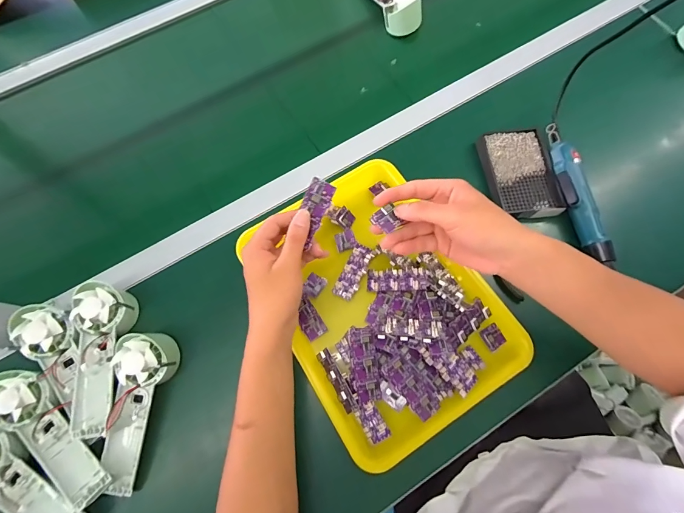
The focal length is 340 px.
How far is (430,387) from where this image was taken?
0.410 metres

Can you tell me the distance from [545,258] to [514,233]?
0.118ft

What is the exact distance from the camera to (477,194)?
33.7 cm

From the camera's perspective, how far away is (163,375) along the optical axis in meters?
0.406

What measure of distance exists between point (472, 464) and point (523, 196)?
38.8 centimetres

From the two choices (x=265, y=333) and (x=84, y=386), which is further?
(x=84, y=386)

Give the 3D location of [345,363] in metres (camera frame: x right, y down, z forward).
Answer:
(0.005, 0.129, 0.414)

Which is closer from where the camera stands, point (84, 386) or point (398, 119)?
point (84, 386)

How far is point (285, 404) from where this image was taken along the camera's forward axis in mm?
354

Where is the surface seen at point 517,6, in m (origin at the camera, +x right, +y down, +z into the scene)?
(0.413, -0.589, 0.810)

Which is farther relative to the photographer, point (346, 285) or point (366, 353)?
point (346, 285)

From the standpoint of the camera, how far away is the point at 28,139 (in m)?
0.686

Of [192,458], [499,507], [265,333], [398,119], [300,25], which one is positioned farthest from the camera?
[300,25]

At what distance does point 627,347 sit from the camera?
0.334 metres

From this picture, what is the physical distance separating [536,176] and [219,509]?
0.562 metres

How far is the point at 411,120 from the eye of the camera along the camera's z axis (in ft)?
1.774

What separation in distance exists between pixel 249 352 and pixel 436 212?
0.746ft

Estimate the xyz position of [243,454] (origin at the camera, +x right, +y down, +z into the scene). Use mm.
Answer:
(-92, 186, 323)

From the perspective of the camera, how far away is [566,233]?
49.5 cm

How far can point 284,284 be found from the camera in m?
0.350

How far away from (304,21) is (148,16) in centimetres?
37.6

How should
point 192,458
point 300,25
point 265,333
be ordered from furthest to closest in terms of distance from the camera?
point 300,25, point 192,458, point 265,333

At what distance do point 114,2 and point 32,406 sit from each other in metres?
0.759
